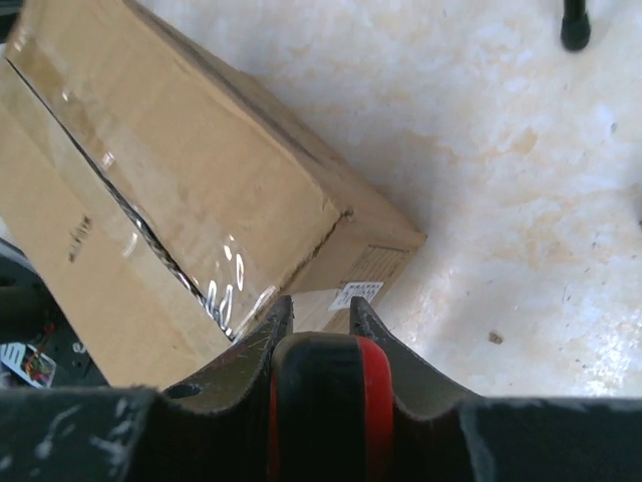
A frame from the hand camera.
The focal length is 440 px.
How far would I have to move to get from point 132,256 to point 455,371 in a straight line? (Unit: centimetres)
24 centimetres
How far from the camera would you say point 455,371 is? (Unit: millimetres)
326 millimetres
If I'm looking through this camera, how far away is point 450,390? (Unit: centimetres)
7 centimetres
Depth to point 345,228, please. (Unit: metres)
0.18 metres
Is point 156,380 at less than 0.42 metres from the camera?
yep
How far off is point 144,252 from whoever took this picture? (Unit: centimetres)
21 centimetres
